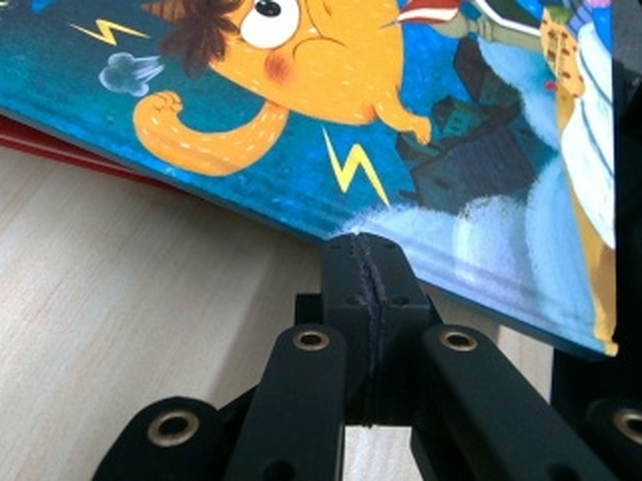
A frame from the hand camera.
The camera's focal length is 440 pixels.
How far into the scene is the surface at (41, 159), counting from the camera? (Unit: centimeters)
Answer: 15.1 centimeters
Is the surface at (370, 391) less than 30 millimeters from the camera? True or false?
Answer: False
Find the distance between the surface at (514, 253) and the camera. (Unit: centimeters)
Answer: 13.0 centimeters
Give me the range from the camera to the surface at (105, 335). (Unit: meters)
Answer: 0.130 meters
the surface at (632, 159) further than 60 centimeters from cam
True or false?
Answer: False
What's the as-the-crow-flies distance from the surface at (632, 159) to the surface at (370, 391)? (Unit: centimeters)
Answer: 37.8 centimeters
